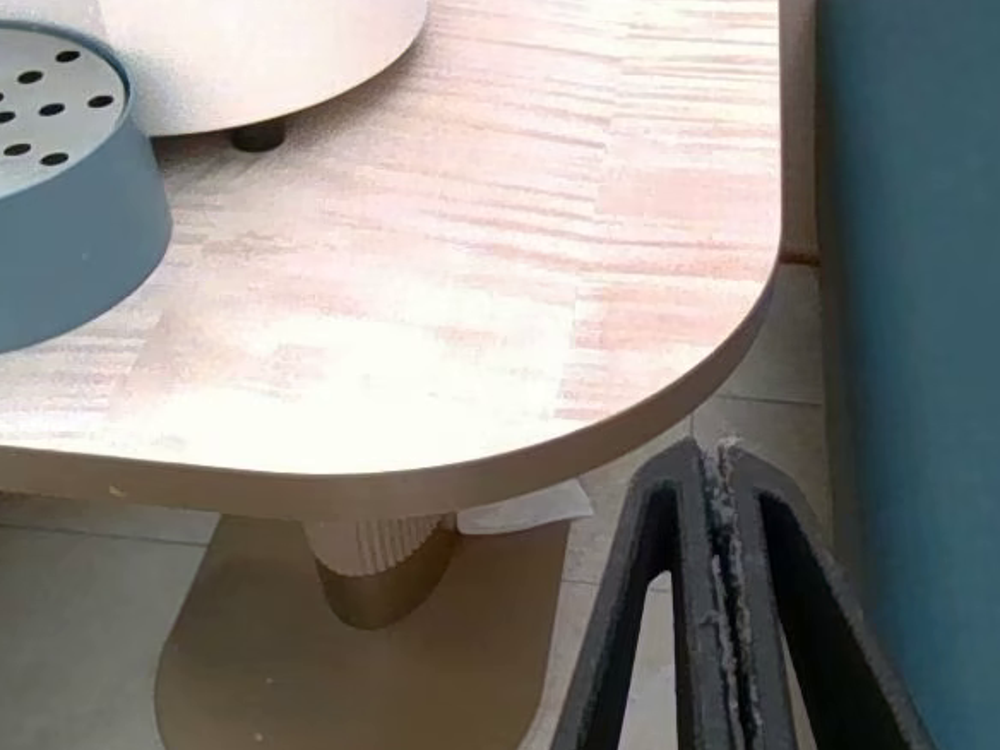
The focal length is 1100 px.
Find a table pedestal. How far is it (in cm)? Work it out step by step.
Location: (355, 653)
Edge pixels: (158, 678), (541, 678)
Span in the image = 541 − 158 = 383 px
Physical span ≈ 38.2 cm
Distance from the camera = focal length × physical span / span in the image = 1100 × 38.2 / 383 = 109.7 cm
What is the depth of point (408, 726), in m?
1.058
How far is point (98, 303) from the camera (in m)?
0.348
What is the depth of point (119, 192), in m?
0.341
